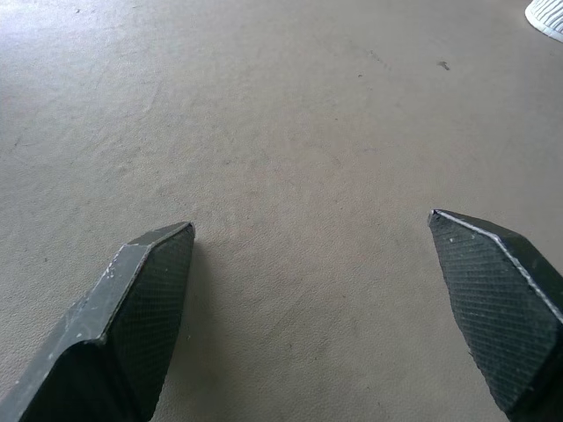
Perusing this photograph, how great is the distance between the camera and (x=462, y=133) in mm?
153

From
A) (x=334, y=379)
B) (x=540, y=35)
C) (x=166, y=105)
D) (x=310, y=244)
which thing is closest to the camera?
(x=334, y=379)

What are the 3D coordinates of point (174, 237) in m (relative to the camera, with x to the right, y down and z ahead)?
(-0.026, 0.006, 0.084)

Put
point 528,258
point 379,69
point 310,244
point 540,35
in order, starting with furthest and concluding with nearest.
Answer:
point 540,35 > point 379,69 > point 310,244 > point 528,258

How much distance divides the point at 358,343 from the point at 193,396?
0.145ft

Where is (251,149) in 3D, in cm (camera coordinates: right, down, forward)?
(-1.1, -2.4, 12.9)

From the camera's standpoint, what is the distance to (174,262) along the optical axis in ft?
0.272

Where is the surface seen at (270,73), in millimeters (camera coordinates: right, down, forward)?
(-5, -66, 160)

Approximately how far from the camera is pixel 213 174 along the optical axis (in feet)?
0.392

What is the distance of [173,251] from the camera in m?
0.082

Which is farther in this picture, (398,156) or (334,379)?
(398,156)

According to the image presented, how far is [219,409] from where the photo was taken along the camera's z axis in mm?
80

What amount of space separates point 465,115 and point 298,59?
8.5cm

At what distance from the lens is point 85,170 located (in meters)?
0.114

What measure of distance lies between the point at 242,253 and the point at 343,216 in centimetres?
3.6

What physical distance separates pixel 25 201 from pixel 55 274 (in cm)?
3.2

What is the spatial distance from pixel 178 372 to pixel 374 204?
0.264ft

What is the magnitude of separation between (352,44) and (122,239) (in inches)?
6.30

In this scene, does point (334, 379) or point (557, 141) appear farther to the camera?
point (557, 141)

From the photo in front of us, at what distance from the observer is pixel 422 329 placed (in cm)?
9.7

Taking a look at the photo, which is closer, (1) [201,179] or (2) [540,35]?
(1) [201,179]

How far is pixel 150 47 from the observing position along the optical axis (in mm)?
160

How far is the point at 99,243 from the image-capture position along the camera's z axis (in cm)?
9.5
